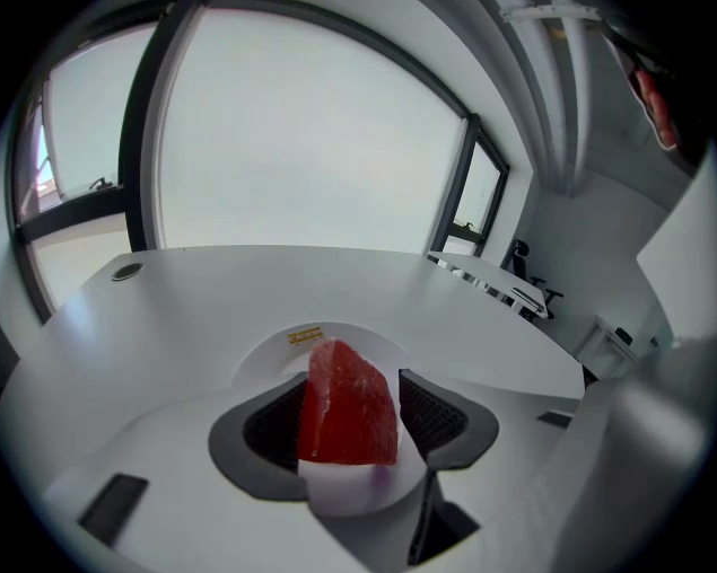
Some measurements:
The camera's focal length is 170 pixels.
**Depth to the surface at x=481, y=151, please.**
Depth: 98.6 centimetres.

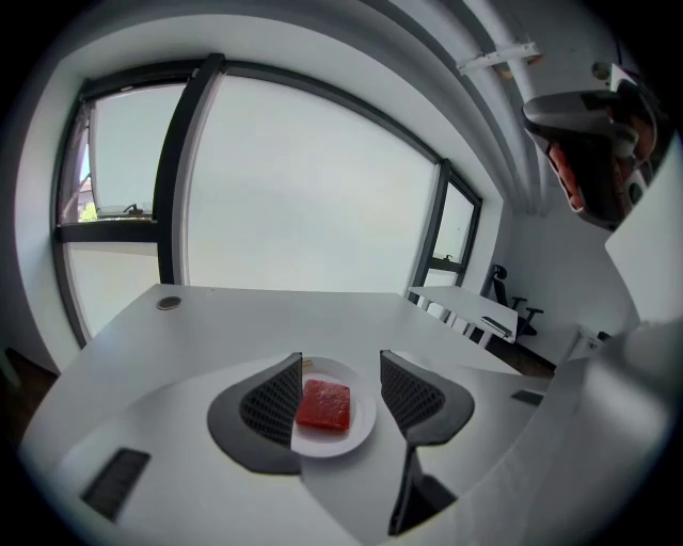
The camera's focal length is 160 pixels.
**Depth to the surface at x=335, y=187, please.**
Depth: 81.0 centimetres.

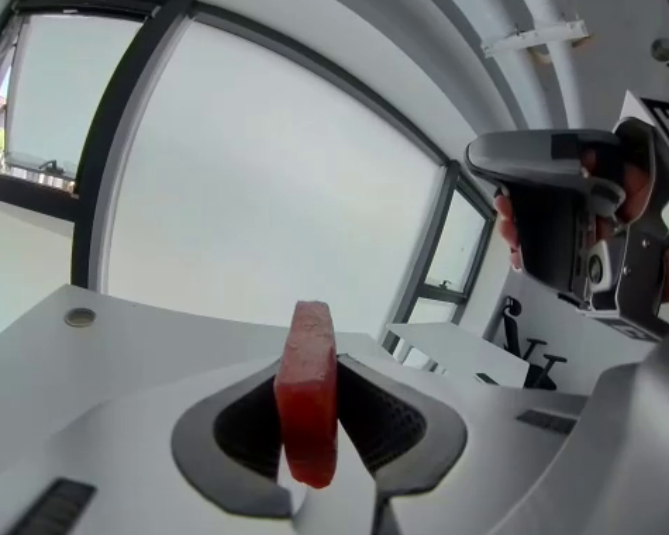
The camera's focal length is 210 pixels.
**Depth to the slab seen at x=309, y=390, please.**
Depth: 5.7 centimetres.

